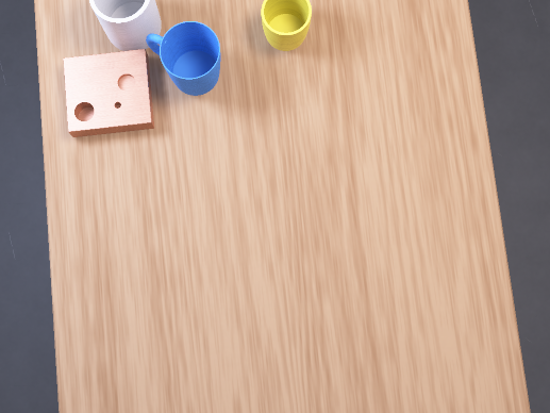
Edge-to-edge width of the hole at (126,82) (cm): 2
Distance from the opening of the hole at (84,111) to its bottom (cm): 2
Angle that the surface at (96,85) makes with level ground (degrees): 0
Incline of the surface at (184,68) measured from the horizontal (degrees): 0
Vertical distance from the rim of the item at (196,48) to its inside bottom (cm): 8
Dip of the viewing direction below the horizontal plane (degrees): 79
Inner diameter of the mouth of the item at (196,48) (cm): 7
